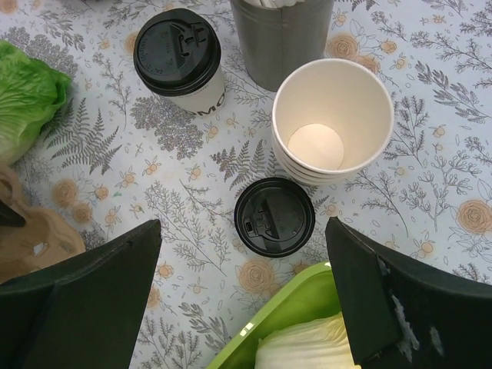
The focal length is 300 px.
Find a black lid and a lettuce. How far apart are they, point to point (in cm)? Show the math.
Black lid: at (274, 211), depth ≈ 36.0 cm
Lettuce: at (33, 88), depth ≈ 37.0 cm
Offset across the image ≈ 33.3 cm
Depth offset = 37.0 - 36.0 = 1.0 cm
Straight-line distance = sqrt(offset across the image^2 + depth offset^2) = sqrt(33.3^2 + 1.0^2) = 33.3 cm
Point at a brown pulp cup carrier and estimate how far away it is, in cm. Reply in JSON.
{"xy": [58, 242], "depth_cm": 36.4}
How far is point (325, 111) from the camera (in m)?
0.292
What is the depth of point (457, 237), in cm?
34.5
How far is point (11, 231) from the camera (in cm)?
33.6
